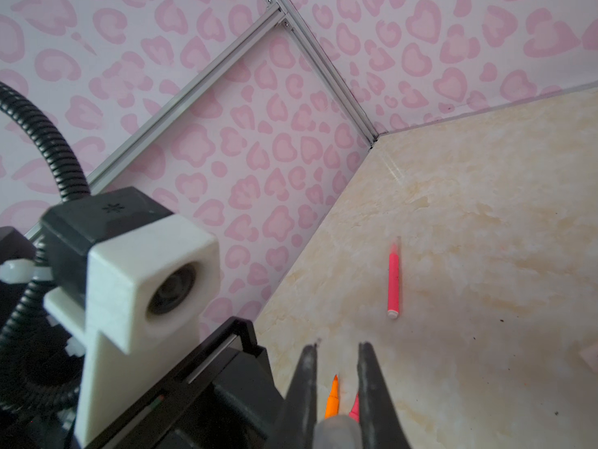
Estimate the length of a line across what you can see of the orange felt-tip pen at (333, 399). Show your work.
True span ≈ 1.0 cm
Edge pixels: (331, 416), (337, 375)
Span in pixels = √((337 - 331)² + (416 - 375)²) = 41 px
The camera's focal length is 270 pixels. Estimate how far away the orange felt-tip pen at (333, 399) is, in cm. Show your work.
Depth = focal length × true span / span in pixels = 270 × 1.0 / 41 = 6.6 cm
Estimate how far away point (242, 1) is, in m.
0.640
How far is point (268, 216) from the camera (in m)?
0.706
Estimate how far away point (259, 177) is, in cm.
68.8
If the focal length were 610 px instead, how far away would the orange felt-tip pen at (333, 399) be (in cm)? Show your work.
Depth = focal length × true span / span in pixels = 610 × 1.0 / 41 = 14.9 cm
